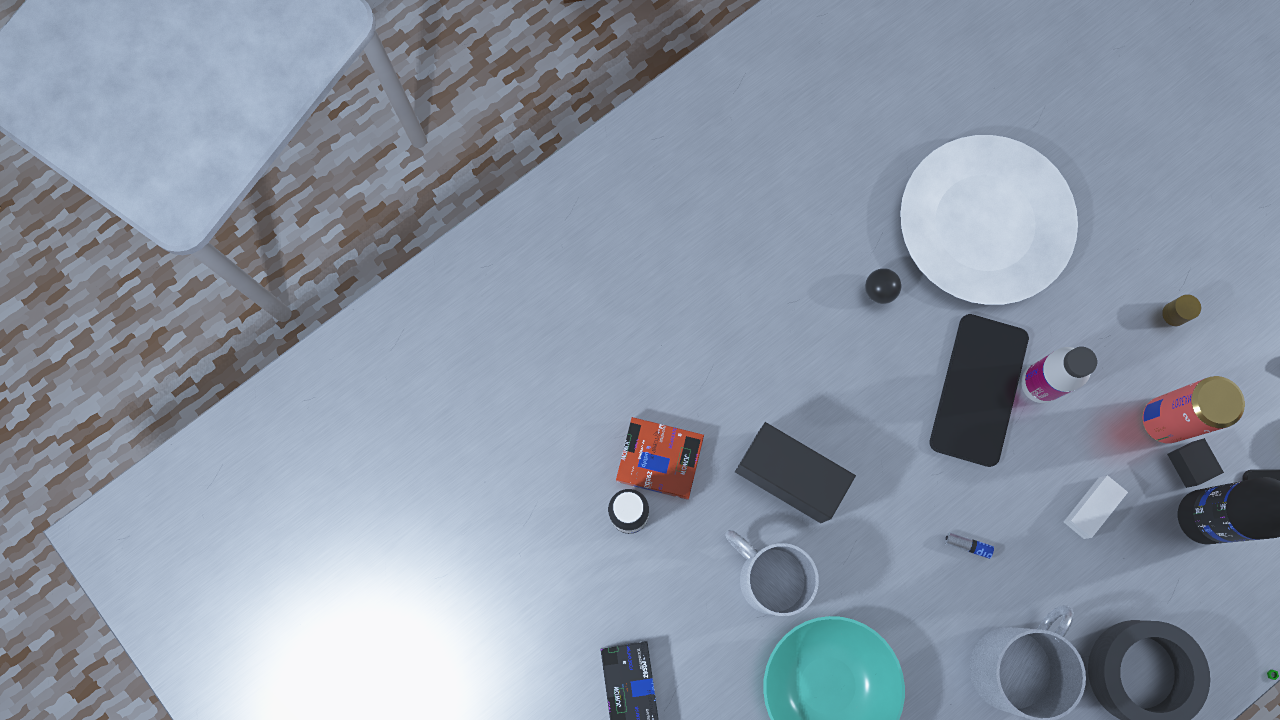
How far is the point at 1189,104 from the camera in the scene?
144.3 cm

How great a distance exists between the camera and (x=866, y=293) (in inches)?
55.16

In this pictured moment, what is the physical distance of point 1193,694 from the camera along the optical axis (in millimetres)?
1271

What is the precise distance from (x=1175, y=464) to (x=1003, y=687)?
0.310 m

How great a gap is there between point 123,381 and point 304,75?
706 mm

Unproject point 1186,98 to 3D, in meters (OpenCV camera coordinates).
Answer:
(0.636, -0.305, 1.444)

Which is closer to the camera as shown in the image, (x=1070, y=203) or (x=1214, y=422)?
(x=1214, y=422)

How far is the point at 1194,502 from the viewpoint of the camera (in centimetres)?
131.8

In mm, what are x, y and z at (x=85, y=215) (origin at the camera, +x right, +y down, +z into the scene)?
(-956, -249, 2138)

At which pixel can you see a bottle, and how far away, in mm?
[628,511], 1247 mm

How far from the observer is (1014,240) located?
1408mm

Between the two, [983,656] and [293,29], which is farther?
[293,29]

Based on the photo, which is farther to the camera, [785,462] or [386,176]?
[386,176]

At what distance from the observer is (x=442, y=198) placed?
214.2 cm

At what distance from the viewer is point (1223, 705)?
1.316 metres

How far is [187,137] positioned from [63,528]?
58.4 centimetres

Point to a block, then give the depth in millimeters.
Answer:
(1095, 507), 1330 millimeters

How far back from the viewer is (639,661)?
50.81 inches

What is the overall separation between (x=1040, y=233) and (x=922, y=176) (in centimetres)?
14.8
